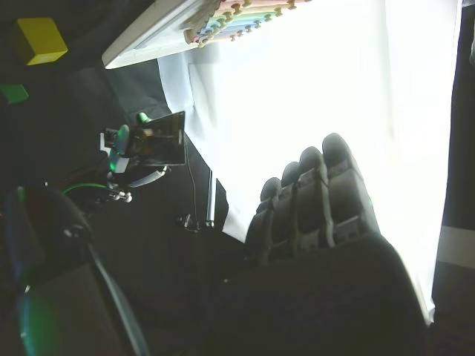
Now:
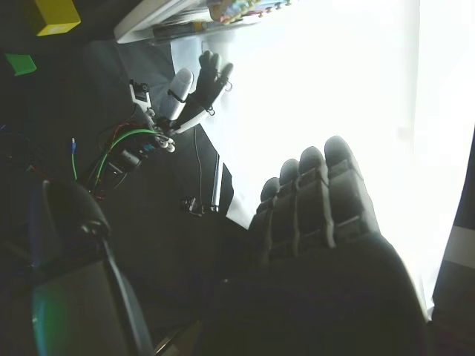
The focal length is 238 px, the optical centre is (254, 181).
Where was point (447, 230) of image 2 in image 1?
[437, 231]
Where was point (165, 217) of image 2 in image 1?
[161, 236]
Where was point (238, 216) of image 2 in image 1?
[234, 229]
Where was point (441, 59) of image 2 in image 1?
[411, 65]
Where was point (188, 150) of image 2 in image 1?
[180, 168]
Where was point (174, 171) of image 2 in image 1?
[168, 189]
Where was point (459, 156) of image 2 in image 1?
[439, 154]
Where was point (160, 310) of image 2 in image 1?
[160, 333]
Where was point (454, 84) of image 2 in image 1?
[426, 87]
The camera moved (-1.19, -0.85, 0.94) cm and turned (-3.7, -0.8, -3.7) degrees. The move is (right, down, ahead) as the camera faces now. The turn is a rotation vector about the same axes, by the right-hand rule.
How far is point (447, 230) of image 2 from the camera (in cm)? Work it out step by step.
Match in image 1: (437, 231)
Lens distortion: too large to triangulate
Depth by eye ≈ 41.4 cm
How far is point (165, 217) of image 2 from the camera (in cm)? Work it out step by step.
Match in image 1: (161, 236)
Lens distortion: small
Without the rotation = (161, 236) rotated by (3.7, 0.8, 3.7) degrees = (163, 214)
Disparity in y = 214 − 217 = -3 px, too small to triangulate
Depth by eye ≈ 77.7 cm
